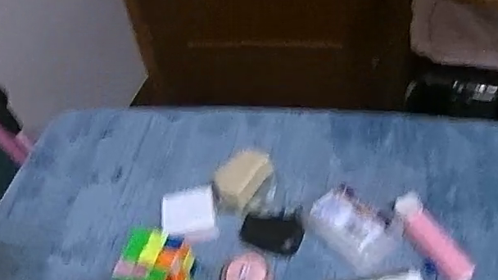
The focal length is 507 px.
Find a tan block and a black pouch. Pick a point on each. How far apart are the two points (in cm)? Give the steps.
Tan block: pixel (245, 181), depth ≈ 50.0 cm
Black pouch: pixel (272, 234), depth ≈ 49.4 cm
Offset across the image ≈ 5.9 cm
Depth offset = 50.0 - 49.4 = 0.6 cm
Total distance = √(offset across the image² + depth offset²) = √(5.9² + 0.6²) = 5.9 cm
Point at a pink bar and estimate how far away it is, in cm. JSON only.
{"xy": [433, 240], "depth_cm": 46.4}
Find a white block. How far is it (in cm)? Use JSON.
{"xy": [190, 214], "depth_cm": 50.9}
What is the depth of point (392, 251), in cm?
48.5
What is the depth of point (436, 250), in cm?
45.9
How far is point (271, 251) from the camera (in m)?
0.497
